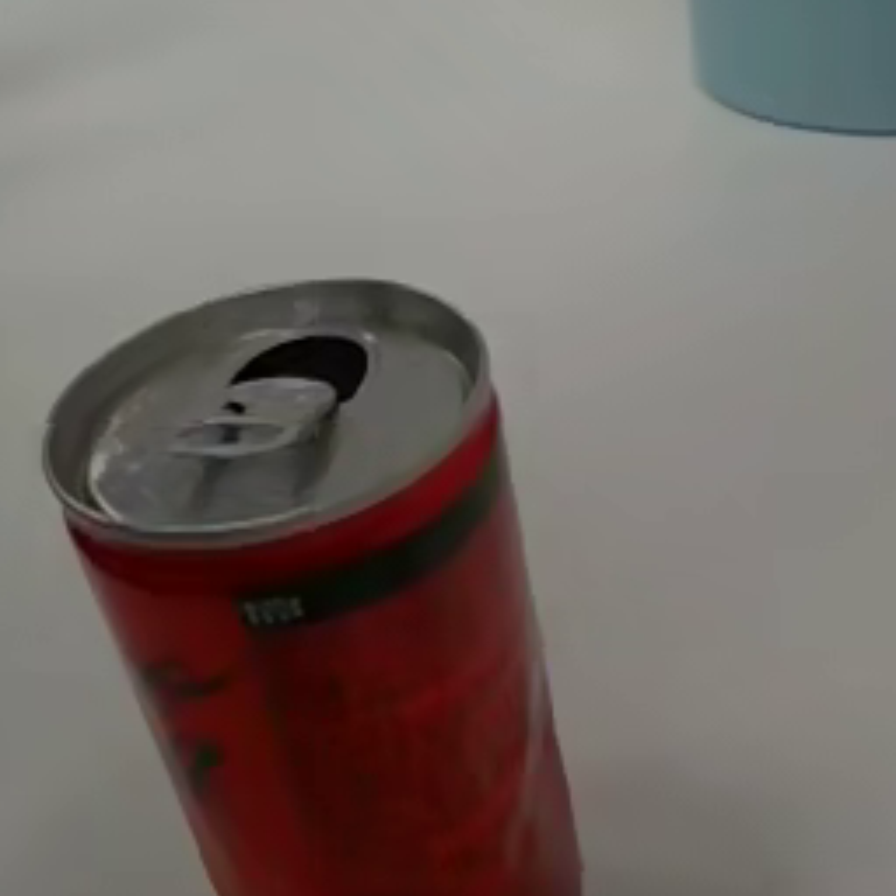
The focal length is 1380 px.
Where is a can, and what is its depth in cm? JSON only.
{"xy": [330, 670], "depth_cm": 14.7}
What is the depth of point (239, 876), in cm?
17.6
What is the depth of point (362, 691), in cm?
15.0
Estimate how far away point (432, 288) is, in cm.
39.7
